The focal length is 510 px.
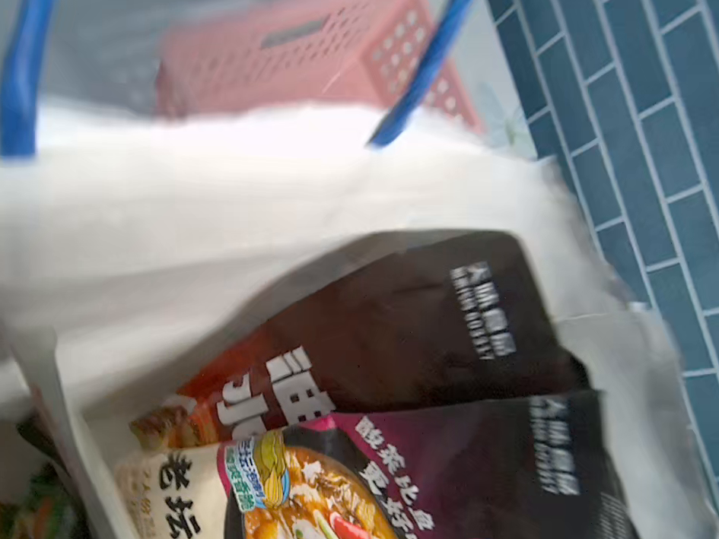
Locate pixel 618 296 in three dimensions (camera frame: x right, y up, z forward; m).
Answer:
(0.071, -0.008, 0.151)

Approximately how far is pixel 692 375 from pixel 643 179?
0.229 metres

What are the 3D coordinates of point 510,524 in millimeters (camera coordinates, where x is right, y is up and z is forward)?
(45, -73, 152)

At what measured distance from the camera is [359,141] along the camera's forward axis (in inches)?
4.56

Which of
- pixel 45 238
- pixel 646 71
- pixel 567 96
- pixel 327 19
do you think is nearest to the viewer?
pixel 45 238

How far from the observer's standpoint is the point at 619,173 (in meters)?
0.671

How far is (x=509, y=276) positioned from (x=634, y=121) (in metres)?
0.585

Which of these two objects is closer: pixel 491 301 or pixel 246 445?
pixel 491 301

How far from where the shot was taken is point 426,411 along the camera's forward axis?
164 mm

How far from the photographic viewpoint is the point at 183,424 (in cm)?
22.6

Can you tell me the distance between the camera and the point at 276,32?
14.90 inches

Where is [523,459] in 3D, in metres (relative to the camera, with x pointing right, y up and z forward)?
(0.048, -0.053, 0.151)

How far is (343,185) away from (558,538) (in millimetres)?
112

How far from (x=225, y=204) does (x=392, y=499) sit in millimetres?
114

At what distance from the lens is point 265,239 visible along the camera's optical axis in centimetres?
12.6

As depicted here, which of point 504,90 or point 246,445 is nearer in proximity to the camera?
point 246,445

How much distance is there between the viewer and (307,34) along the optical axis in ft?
1.342

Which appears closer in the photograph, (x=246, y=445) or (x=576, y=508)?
(x=576, y=508)

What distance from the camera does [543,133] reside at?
0.727 m

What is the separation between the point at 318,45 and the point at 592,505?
0.383 metres

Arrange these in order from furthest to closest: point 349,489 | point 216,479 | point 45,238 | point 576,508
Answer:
point 216,479
point 349,489
point 576,508
point 45,238

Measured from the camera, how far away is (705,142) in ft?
1.986
